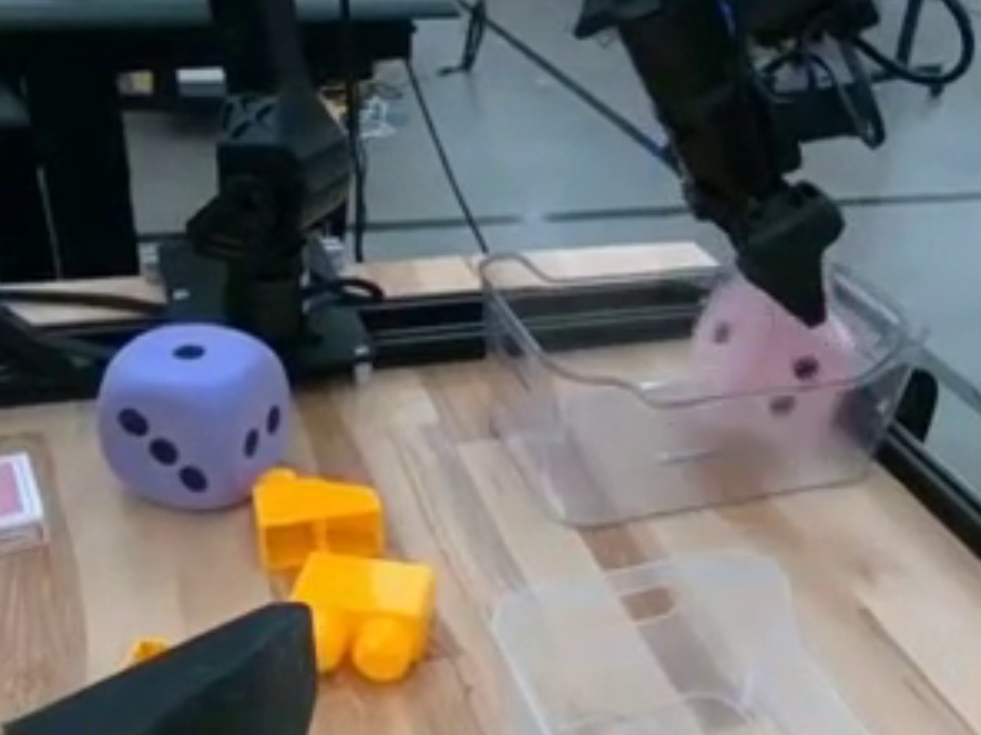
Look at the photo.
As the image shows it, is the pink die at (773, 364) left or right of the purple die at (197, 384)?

right

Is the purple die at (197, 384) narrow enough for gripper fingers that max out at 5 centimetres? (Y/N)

N

